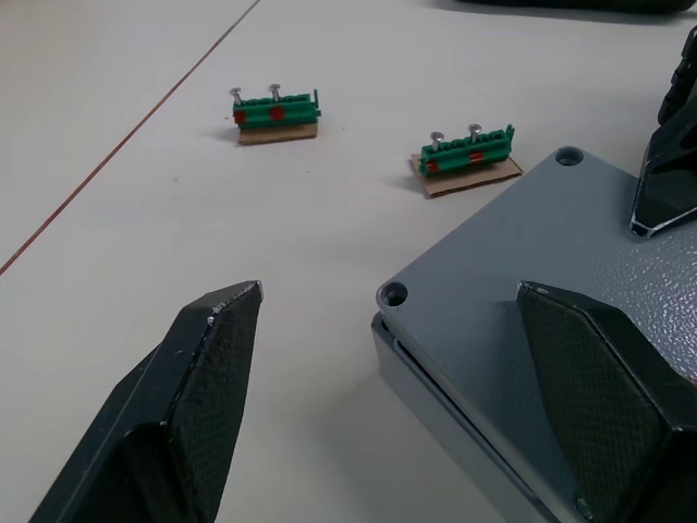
What's the camera depth reading for pixel [640, 195] in centimetres? Tell me briefly.
Pixel [640, 195] sits about 11.4 cm away.
Pixel [634, 316] closer than pixel [614, 364]? Return a boolean.
false
With pixel [143, 388] as zero, what's the depth of pixel [551, 477] in centimetres? Tell me briefly.
It's 2.2 cm farther away.
What distance is pixel [344, 373] from the camera at in centimetres? Tell me briefly.
Maybe 15.6 cm.
From this vantage point, how far off is pixel [325, 434] in centimetres? Tell me briefly.
It's 14.2 cm away.
Say how far pixel [344, 373] is from pixel [325, 434]. (Unit: centimetres) Tell me briefly.
approx 2.3 cm
